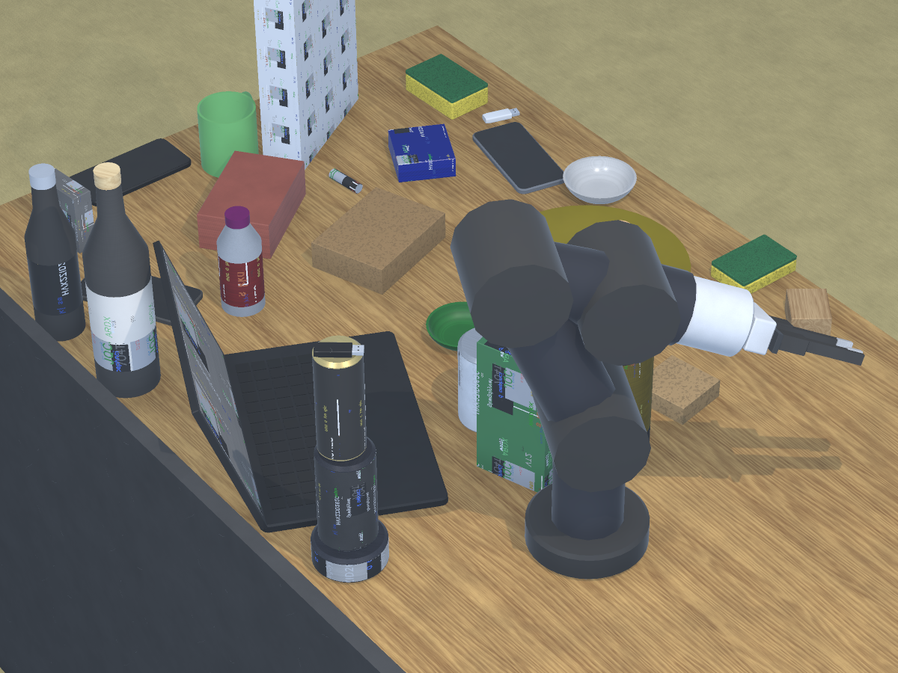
As the crow flies, the block at pixel <809, 309> to the plug at pixel <500, 115> is 0.59 meters.
The range from the camera to the battery at pixel <346, 181> is 3.45 meters.
Along the camera's viewing axis, the block at pixel <809, 309> is 3.19 meters out.
